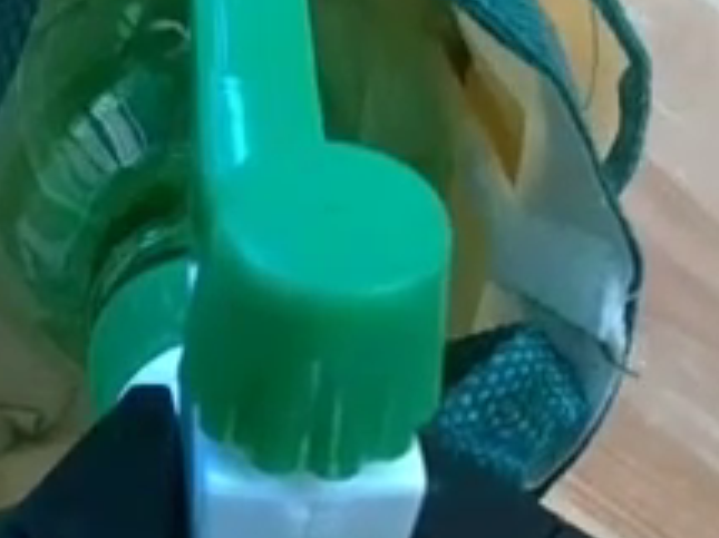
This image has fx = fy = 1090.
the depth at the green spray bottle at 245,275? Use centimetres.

The depth is 6.8 centimetres.

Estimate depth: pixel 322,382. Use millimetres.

I'd estimate 70 millimetres.

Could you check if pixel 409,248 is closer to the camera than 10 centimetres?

yes

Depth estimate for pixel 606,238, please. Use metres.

Approximately 0.130 metres.

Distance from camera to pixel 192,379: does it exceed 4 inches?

no

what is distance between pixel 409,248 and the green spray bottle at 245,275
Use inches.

My estimate is 0.4 inches.

